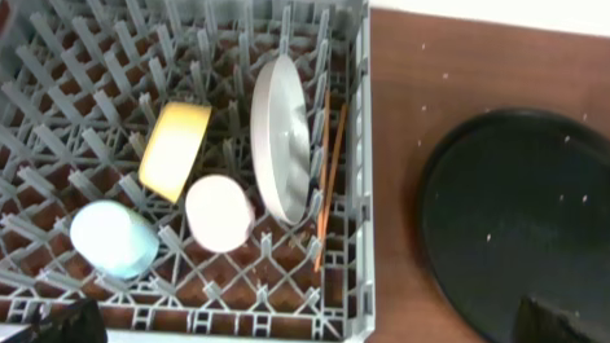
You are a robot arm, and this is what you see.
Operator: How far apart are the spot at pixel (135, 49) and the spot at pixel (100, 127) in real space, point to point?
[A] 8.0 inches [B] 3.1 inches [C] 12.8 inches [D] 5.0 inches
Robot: [D]
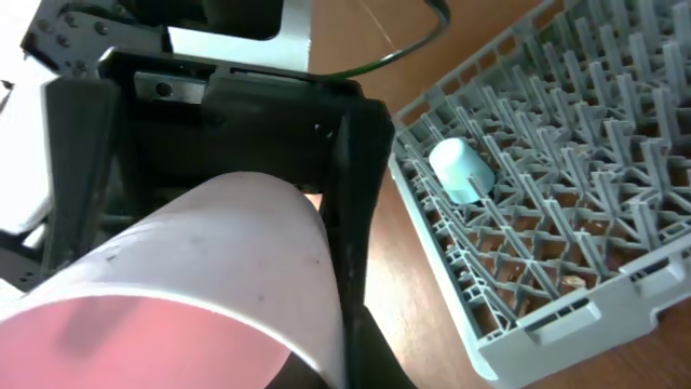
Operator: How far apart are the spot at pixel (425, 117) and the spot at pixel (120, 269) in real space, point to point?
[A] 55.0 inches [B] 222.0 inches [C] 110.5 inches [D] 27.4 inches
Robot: [D]
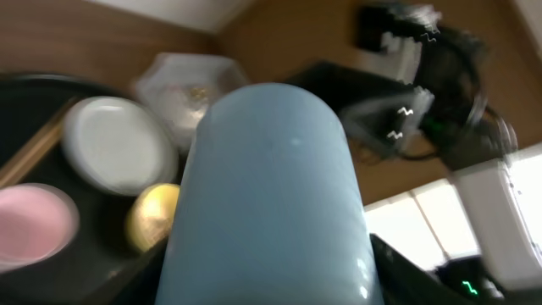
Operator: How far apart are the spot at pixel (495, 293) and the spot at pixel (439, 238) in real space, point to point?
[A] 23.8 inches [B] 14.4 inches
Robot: [A]
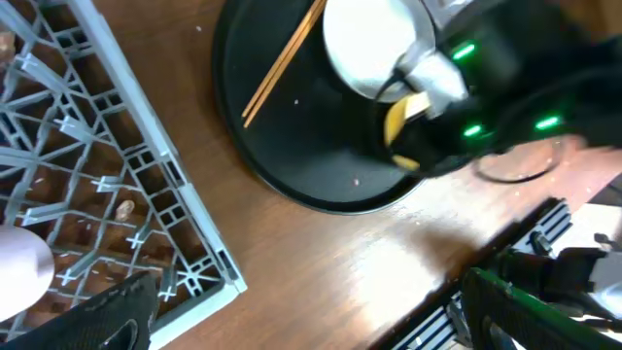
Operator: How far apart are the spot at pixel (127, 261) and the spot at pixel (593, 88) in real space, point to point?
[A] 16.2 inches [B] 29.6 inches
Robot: [A]
